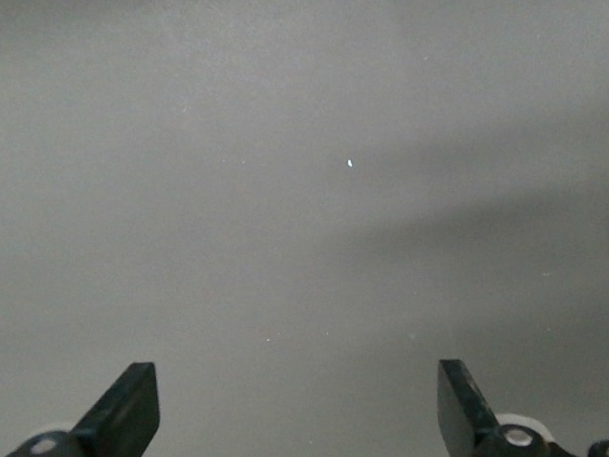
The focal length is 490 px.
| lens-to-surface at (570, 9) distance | 0.416 m |
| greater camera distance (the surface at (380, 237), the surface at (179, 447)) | the surface at (179, 447) |
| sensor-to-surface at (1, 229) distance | 0.531 m |
